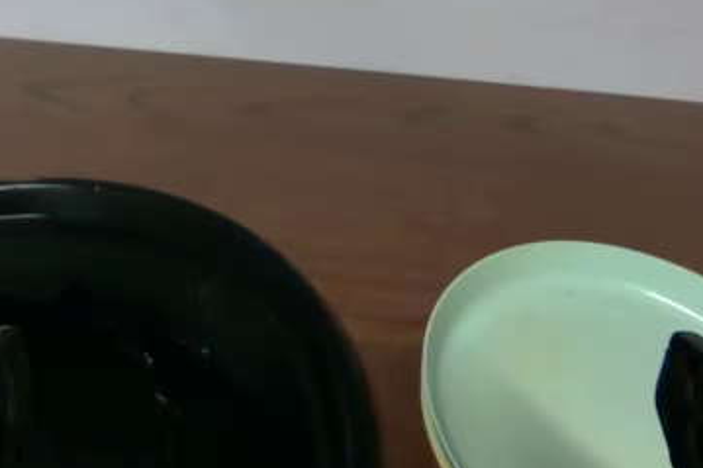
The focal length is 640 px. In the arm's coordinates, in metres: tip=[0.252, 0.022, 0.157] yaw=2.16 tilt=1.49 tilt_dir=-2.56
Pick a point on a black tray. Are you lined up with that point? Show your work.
Black tray: at (71, 314)
Going straight down, the gripper lands: below the picture
Error right in the picture: about -0.136 m
Error up in the picture: about 0.178 m
Picture right, in the arm's axes = (cos(yaw), sin(yaw)) = (cos(2.16), sin(2.16)) = (-0.556, 0.831)
Picture up, in the arm's axes = (-sin(yaw), cos(yaw)) = (-0.831, -0.556)
Move = error right * picture right + error up * picture up = -0.136 * (-0.556, 0.831) + 0.178 * (-0.831, -0.556) = (-0.072, -0.212) m
Goal = tip + move = (0.252, 0.022) + (-0.072, -0.212) = (0.180, -0.190) m
Length of the move = sqrt((-0.072)^2 + (-0.212)^2) = 0.224 m
Lined up (within 0.02 m)? 0.224 >= 0.02, so no
